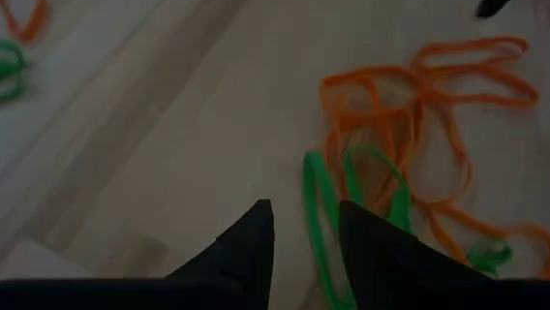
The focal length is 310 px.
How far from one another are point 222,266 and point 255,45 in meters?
0.169

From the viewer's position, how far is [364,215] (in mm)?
92

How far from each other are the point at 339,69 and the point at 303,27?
0.040m

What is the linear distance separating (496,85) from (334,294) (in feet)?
0.555

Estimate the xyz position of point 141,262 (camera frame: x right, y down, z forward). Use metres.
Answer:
(-0.063, 0.051, 0.148)

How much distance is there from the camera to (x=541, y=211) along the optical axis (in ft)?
0.552

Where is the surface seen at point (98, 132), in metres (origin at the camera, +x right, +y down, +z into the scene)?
(-0.097, -0.012, 0.173)

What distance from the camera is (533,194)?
0.172 meters

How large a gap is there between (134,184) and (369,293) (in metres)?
0.130

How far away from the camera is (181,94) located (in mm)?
185

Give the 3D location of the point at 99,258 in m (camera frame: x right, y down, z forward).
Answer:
(-0.083, 0.049, 0.147)

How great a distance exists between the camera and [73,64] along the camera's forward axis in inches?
7.48

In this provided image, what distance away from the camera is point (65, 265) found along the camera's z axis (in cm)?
14.5

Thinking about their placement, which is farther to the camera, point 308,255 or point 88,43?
point 88,43

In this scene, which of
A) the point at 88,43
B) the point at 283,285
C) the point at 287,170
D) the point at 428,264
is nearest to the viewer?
the point at 428,264

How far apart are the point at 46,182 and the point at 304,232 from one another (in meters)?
0.134

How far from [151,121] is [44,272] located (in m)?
0.089

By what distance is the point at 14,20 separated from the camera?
200mm

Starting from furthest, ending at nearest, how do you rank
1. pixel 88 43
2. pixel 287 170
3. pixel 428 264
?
pixel 88 43
pixel 287 170
pixel 428 264

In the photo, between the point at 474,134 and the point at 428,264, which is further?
the point at 474,134

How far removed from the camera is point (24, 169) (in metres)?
0.163

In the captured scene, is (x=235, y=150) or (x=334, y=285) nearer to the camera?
(x=334, y=285)

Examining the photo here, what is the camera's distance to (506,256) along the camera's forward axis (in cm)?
15.6
